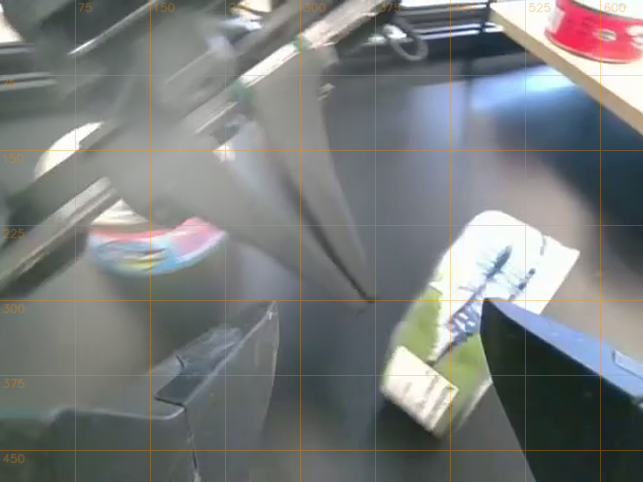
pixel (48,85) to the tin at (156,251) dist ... 19.4 cm.
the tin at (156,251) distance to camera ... 22.1 cm.
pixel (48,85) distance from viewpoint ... 32.3 cm.
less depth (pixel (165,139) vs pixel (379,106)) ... Pixel (165,139).
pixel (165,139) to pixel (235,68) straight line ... 2.9 cm.
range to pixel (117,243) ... 21.8 cm.
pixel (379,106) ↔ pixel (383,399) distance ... 24.3 cm.
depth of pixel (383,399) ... 18.9 cm.
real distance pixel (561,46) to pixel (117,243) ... 34.8 cm.
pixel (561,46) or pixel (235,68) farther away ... Pixel (561,46).
